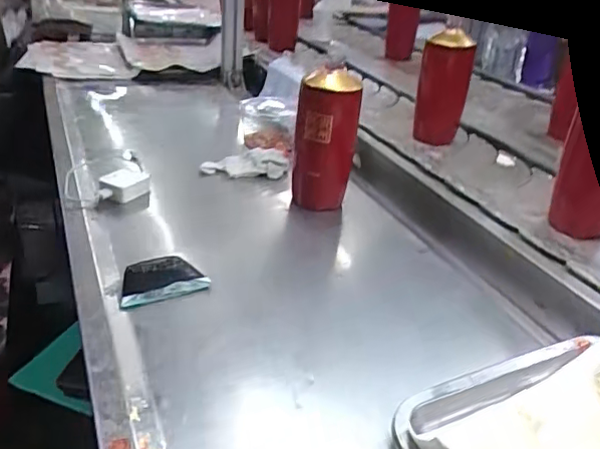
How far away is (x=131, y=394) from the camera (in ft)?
1.457

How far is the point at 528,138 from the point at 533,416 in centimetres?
83.1

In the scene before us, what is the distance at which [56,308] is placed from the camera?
157.2 centimetres

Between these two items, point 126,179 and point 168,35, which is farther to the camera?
point 168,35

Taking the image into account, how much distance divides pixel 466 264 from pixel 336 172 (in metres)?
0.229

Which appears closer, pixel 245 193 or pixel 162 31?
pixel 245 193

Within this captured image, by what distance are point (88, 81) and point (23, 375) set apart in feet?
2.280

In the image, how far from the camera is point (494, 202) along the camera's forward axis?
79.4 cm

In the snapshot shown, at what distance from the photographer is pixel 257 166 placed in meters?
0.896

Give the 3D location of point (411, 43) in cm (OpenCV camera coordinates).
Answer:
(33.1, -53.6, 166.5)

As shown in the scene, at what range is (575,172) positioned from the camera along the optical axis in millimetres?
697

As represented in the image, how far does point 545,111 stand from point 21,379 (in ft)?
3.674

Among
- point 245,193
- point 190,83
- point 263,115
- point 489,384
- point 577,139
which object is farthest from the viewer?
point 190,83

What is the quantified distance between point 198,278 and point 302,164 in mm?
285

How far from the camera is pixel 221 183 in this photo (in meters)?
0.889

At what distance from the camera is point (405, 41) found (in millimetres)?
1645

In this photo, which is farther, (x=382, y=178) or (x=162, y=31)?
(x=162, y=31)

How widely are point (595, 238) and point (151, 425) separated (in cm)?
59.3

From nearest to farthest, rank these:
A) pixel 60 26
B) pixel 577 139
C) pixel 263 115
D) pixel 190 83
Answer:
pixel 577 139 < pixel 263 115 < pixel 190 83 < pixel 60 26

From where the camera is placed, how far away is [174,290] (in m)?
0.571

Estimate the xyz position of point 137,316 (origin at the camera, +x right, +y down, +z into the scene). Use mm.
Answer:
(-155, 88, 537)

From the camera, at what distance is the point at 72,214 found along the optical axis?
27.56 inches

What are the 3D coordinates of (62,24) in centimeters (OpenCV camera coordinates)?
(-61.6, -52.0, 146.1)
